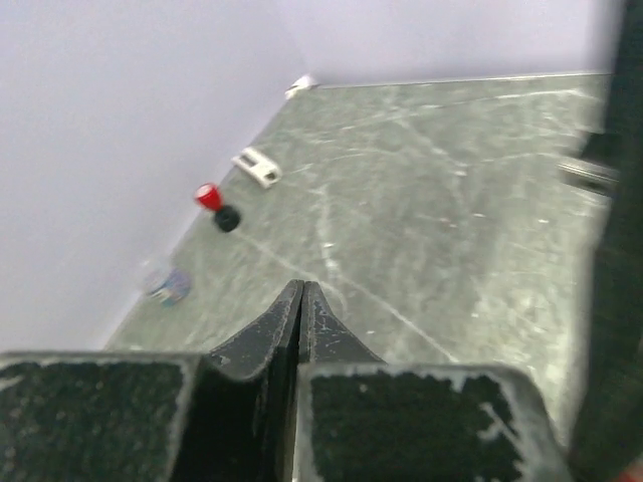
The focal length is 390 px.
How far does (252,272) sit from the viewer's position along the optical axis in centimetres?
54.1

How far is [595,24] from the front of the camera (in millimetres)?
527

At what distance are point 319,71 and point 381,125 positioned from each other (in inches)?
10.47

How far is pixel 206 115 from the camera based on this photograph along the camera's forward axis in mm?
658

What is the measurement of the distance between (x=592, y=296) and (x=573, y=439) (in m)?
0.04

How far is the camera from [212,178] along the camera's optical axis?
696 mm

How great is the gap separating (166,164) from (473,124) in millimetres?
465

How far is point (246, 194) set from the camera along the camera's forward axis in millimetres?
651

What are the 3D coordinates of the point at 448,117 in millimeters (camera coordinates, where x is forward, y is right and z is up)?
(581, 190, 187)

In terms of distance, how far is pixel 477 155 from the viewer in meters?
0.52

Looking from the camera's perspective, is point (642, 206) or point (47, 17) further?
point (47, 17)

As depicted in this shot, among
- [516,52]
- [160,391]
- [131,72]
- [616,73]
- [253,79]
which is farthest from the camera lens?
[253,79]

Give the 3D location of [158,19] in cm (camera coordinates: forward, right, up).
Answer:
(55.7, -23.2, 32.1)

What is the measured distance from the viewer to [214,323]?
51.2 cm

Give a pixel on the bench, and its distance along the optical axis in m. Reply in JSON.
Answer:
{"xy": [432, 201], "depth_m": 0.499}

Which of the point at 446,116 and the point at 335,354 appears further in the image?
the point at 446,116

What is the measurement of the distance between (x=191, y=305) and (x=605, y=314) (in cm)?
52.5

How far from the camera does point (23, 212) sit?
470mm
